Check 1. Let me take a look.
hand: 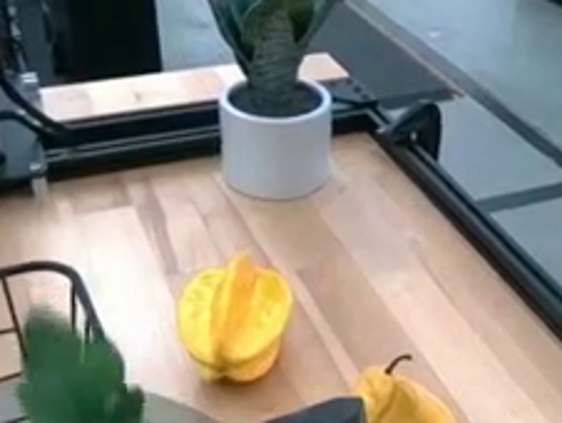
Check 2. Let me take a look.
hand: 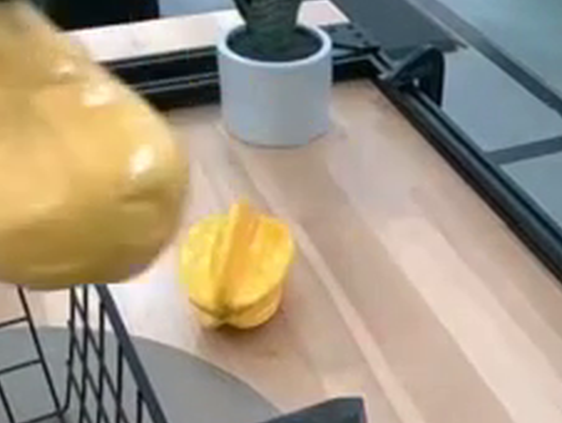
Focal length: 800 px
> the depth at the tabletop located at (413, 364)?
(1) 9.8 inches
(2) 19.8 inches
2
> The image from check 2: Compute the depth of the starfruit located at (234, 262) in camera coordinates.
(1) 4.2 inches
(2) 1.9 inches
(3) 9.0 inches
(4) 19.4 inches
4
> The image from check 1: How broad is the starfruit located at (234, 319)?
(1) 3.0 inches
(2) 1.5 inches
1
